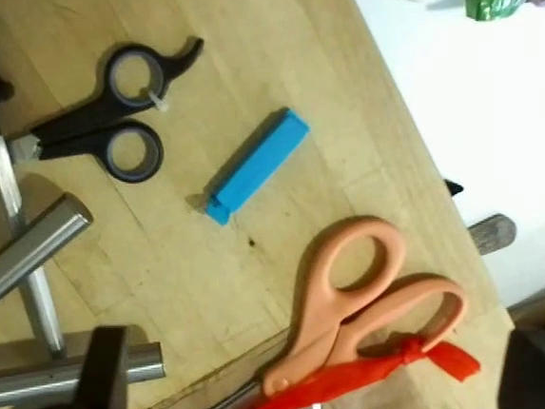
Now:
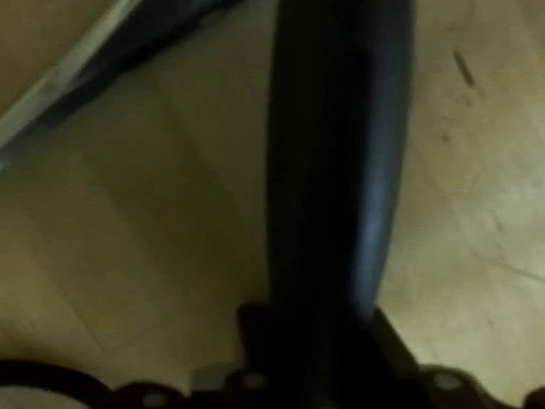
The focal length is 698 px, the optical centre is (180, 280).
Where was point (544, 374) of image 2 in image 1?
[89, 70]
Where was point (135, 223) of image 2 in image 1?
out of view
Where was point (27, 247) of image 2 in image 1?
out of view
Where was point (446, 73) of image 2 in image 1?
out of view
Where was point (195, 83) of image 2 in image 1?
out of view
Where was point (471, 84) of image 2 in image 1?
out of view
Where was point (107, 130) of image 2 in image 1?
out of view
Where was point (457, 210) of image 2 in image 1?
out of view
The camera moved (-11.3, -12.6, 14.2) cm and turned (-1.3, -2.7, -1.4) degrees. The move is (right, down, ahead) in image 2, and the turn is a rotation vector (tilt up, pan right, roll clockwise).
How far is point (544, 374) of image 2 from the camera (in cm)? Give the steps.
Same point in image 1: (89, 70)
Lens distortion: small
Without the rotation = (89, 70) rotated by (1.3, 2.7, 1.4) degrees = (127, 52)
Shift in x = 127 - 544 = -417 px
Pixels from centre = 127 - 180 = -53 px
Depth = (focal length · move right - pixels from centre · move ahead) / shift = (698 · (-11.3) - (-53) · 14.2) / (-417) = (-7887.4 - (-752.6)) / (-417) = -7134.8 / (-417) = 17.1 cm
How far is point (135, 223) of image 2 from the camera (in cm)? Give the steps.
Same point in image 1: out of view, so can't triangulate
Estimated depth ≈ 16.2 cm
